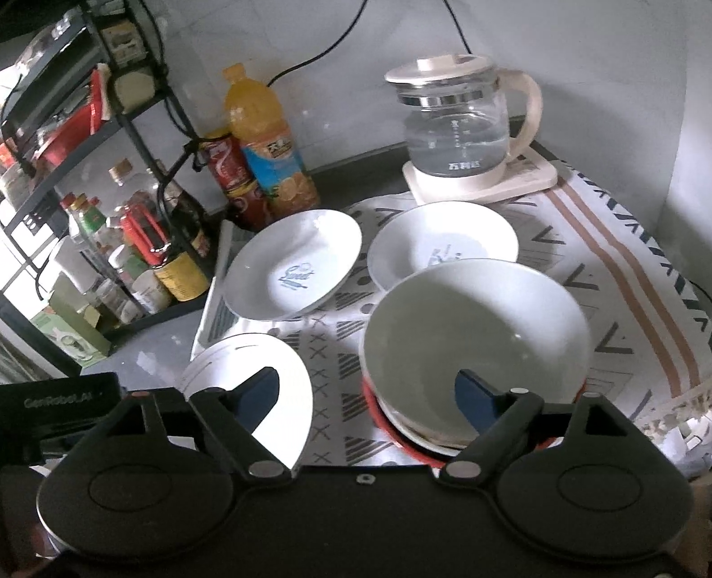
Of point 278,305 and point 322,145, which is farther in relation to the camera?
point 322,145

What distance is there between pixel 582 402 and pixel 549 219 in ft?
1.255

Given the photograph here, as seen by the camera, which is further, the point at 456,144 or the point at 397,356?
the point at 456,144

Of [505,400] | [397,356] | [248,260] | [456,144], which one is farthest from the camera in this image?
[248,260]

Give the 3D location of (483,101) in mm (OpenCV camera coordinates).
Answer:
(151, -227, 336)

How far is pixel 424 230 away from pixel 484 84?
8.07 inches

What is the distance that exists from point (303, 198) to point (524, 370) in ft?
1.337

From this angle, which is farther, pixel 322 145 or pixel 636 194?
pixel 636 194

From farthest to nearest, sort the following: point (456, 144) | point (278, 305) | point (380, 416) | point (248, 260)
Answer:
point (248, 260) > point (278, 305) > point (456, 144) > point (380, 416)

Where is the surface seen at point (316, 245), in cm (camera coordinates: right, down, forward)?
(-5.8, -6.3, 48.0)

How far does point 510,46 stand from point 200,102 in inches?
20.57

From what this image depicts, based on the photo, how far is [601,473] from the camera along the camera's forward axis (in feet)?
0.144

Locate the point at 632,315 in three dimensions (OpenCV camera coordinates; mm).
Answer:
(284, 27, 257)

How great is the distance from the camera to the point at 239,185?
499 millimetres

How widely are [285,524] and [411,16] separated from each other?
0.570m

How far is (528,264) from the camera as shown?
0.343m

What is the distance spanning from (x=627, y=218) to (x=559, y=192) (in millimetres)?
111

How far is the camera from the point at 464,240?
0.394 meters

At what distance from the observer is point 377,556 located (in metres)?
0.036

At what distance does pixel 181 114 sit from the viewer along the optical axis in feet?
1.415

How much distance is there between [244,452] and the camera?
0.199 ft

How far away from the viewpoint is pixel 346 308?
387mm

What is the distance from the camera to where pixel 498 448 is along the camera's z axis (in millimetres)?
61
